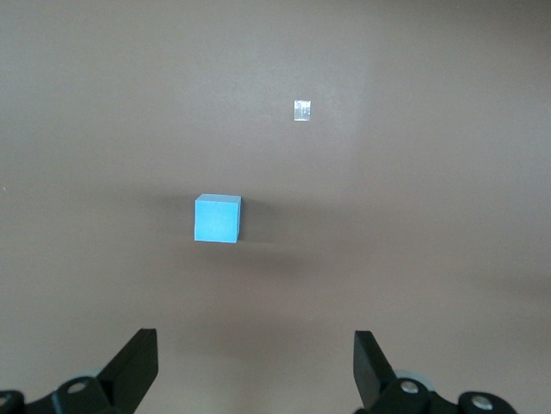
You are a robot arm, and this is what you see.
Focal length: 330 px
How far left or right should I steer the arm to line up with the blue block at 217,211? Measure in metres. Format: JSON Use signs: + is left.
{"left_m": 0.078}
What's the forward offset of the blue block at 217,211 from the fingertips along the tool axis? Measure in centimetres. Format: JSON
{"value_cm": 32.0}
